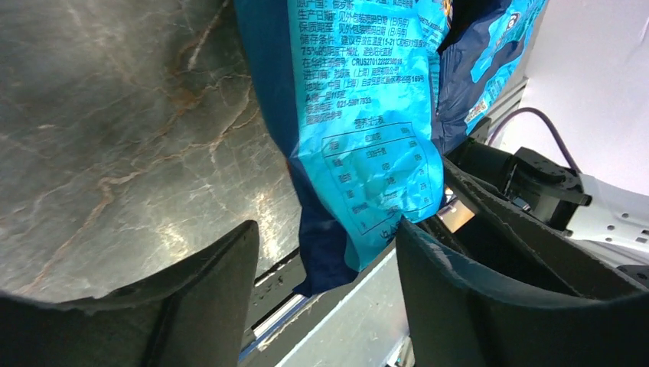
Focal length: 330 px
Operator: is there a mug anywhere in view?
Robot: no, no mug in view
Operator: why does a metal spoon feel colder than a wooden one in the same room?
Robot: Metal conducts heat away from your hand faster than wood does.
Operator: Looking at this photo, would you say the bag @ x=360, y=115 is nearer to the camera than pixel x=295, y=78?
Robot: No.
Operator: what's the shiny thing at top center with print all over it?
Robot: a blue plastic package
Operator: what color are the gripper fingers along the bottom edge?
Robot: black
